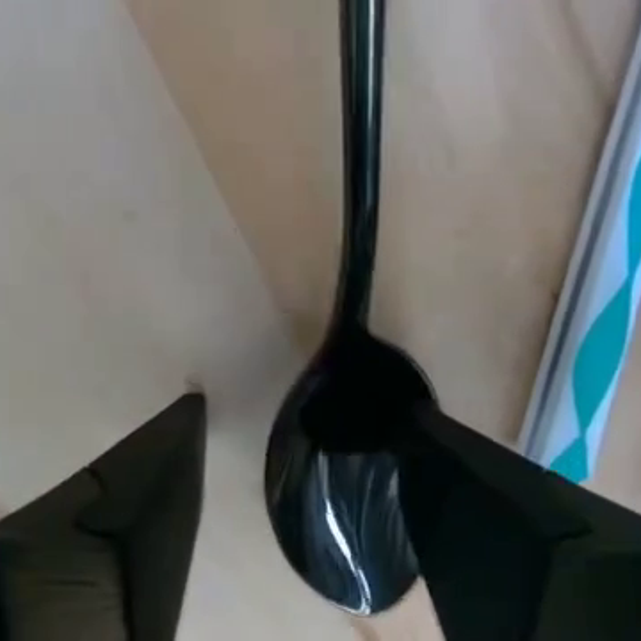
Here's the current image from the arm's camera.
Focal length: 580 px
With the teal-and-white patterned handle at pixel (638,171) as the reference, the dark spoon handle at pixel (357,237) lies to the left in the picture.
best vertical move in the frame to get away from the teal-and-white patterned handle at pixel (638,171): down
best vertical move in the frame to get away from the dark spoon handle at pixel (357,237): down
